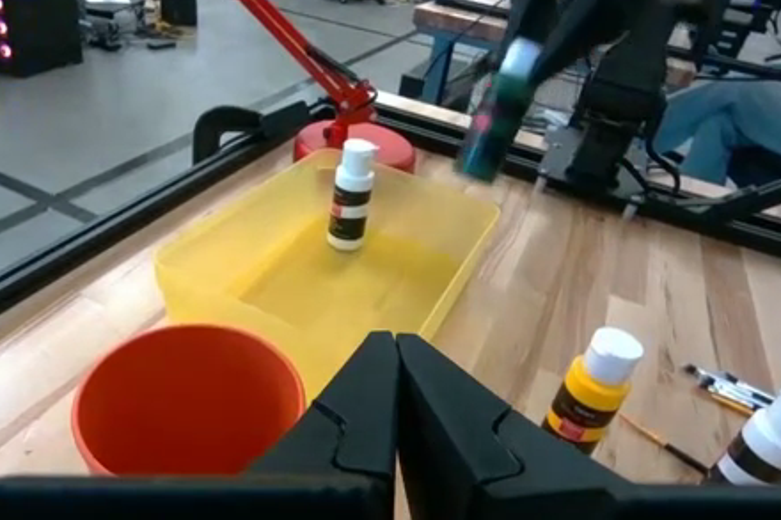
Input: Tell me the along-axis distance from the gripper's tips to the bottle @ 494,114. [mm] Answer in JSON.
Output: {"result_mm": 320}
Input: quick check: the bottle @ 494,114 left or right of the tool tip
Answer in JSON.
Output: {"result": "right"}
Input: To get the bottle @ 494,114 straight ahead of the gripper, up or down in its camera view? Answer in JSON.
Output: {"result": "up"}
